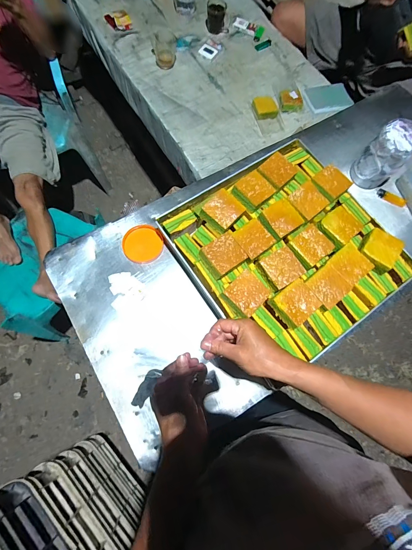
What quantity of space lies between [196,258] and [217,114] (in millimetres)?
635

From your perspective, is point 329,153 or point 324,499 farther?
point 329,153

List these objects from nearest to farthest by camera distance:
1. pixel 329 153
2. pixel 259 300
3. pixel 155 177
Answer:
pixel 259 300
pixel 329 153
pixel 155 177

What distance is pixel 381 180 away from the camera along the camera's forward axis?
0.753m

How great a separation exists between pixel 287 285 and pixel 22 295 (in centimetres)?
97.0

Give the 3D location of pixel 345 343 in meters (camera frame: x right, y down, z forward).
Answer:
(0.705, 0.343, 1.390)

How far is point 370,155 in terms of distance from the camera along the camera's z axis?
2.321 ft

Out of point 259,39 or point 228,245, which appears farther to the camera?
point 259,39

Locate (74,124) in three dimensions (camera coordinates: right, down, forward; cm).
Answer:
(-59.8, -68.8, 126.0)

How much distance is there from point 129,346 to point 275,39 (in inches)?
52.11

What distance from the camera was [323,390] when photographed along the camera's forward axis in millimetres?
381

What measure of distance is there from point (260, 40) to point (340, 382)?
1.326 m

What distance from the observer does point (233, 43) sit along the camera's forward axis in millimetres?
1100

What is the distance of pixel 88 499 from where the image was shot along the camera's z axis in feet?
2.513

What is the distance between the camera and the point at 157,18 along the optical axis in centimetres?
109.2

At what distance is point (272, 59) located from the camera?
3.592 ft

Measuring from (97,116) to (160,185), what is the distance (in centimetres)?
73.6

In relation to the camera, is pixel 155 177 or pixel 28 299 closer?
pixel 28 299

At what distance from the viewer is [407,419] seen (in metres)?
0.346

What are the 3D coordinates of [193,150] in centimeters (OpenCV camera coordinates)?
(-4.0, -40.3, 89.4)

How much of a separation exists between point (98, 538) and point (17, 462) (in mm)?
794

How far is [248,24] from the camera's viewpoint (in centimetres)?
111.3

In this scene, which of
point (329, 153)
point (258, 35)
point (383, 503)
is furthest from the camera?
point (258, 35)
